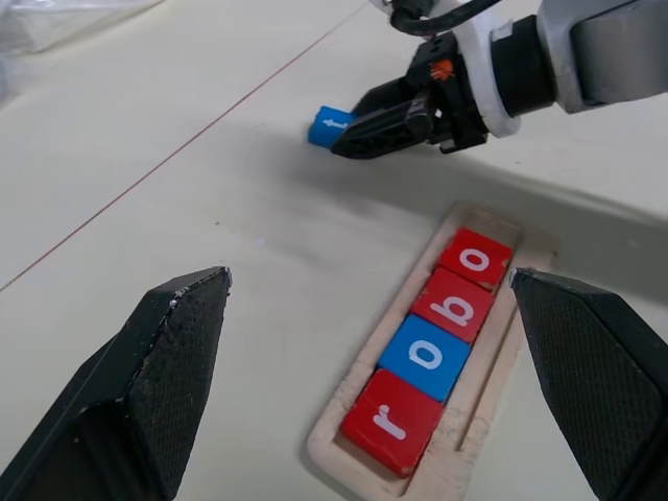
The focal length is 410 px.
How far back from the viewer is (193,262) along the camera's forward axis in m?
0.211

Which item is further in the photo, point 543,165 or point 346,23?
point 346,23

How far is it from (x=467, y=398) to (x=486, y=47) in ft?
0.536

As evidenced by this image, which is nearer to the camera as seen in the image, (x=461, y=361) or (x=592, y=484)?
(x=592, y=484)

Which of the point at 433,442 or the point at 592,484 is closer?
the point at 592,484

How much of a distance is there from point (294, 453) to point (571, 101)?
20.1 cm

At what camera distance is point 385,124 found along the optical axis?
0.768 ft

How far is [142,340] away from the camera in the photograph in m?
0.064

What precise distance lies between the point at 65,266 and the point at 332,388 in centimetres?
15.0

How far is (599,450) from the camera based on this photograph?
69 millimetres

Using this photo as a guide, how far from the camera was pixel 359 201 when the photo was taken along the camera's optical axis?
0.793ft

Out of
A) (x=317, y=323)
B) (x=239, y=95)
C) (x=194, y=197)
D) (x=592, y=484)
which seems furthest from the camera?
(x=239, y=95)

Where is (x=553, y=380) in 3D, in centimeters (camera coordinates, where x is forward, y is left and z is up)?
(8.4, -4.5, -2.7)

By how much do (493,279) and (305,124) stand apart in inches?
6.46

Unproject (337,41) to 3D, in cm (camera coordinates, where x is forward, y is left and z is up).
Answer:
(36.5, -0.3, 18.9)

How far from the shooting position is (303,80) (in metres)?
0.321

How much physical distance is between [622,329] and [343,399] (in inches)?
4.70

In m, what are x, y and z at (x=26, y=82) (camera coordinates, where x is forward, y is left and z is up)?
(0.316, 0.239, 0.132)

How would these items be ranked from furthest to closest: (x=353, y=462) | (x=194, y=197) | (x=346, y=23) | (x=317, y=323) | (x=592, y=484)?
1. (x=346, y=23)
2. (x=194, y=197)
3. (x=317, y=323)
4. (x=353, y=462)
5. (x=592, y=484)

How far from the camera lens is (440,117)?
22.4cm

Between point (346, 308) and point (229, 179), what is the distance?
0.113m

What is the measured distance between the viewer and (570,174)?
0.857ft

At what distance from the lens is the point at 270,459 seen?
155 mm
